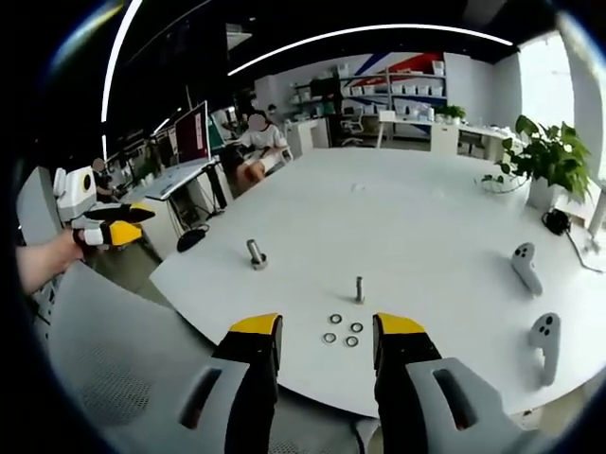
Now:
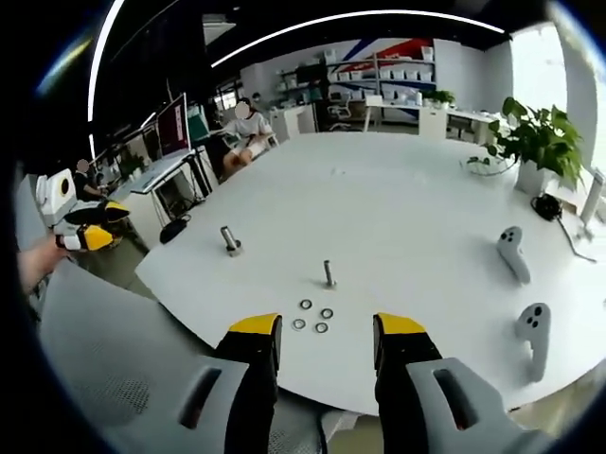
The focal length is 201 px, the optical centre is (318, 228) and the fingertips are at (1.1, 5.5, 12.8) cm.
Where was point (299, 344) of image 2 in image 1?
[329, 357]
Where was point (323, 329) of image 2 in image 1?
[353, 343]
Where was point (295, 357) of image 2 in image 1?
[325, 369]
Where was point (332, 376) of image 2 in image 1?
[362, 387]
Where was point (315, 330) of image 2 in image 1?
[346, 344]
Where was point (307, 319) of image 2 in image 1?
[337, 333]
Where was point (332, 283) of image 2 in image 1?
[362, 298]
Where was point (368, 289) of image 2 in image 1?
[395, 304]
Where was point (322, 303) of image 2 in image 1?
[352, 317]
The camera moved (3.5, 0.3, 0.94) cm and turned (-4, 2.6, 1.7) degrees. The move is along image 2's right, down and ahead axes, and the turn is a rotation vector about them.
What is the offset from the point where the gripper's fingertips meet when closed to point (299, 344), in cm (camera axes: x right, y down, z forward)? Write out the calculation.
Match in image 1: (329, 357)
Lens distortion: too large to triangulate
Estimated depth ≈ 24.1 cm
Right of the camera ≈ -2.6 cm
Down from the camera ≈ 16.0 cm
From the fingertips = (right, down, depth) - fingertips = (-2.6, 16.0, 24.1) - (1.1, 5.5, 12.8) = (-3.7, 10.5, 11.3) cm
Between the fingers? no
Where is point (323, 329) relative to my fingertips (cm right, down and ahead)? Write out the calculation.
Match in image 1: (353, 343)
Lens distortion: too large to triangulate
Estimated depth ≈ 25.6 cm
Right of the camera ≈ 0.7 cm
Down from the camera ≈ 14.3 cm
From the fingertips = (right, down, depth) - fingertips = (0.7, 14.3, 25.6) - (1.1, 5.5, 12.8) = (-0.4, 8.8, 12.8) cm
Between the fingers? no
